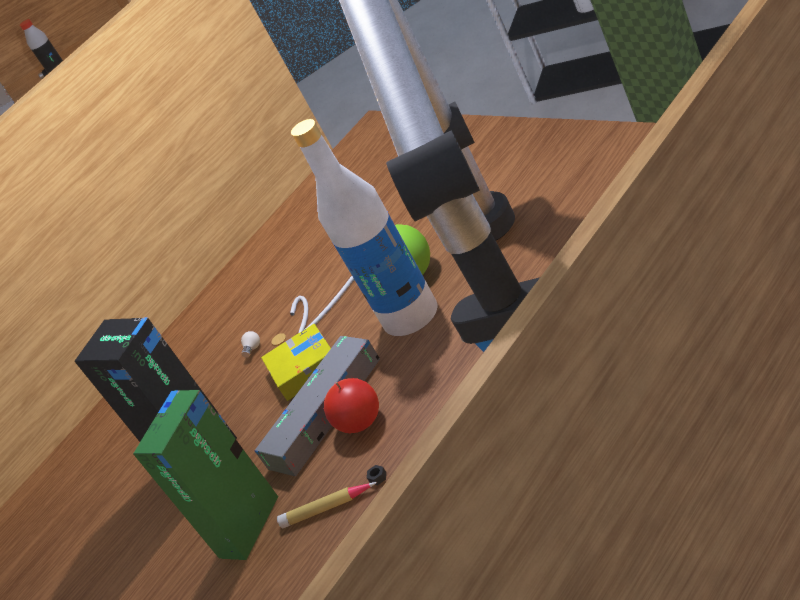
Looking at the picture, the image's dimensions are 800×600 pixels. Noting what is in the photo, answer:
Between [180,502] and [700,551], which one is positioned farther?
[180,502]

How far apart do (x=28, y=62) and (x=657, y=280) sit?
2.66 m

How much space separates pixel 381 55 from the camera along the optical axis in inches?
45.21

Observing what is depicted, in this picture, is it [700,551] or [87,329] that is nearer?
[700,551]

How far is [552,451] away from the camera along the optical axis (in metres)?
1.04

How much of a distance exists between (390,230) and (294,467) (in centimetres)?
30.2

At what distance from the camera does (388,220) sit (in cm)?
149.9

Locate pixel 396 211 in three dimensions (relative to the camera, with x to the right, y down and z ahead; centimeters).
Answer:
(-0.5, -12.6, 179.2)

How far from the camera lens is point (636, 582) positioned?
1164 mm

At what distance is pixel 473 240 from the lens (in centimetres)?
110.5

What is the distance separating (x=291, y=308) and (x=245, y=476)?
0.36 meters

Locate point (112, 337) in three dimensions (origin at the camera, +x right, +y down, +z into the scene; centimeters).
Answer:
(-32.9, 4.3, 143.9)

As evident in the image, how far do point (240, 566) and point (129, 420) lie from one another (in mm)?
232

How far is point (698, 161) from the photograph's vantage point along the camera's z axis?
3.752ft

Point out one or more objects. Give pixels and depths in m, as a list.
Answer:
- marker [321,505]: 1.387 m
- box [207,474]: 1.345 m

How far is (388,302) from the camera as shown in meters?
1.54

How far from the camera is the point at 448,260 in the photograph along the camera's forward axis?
1.65m

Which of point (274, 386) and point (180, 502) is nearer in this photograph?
point (180, 502)
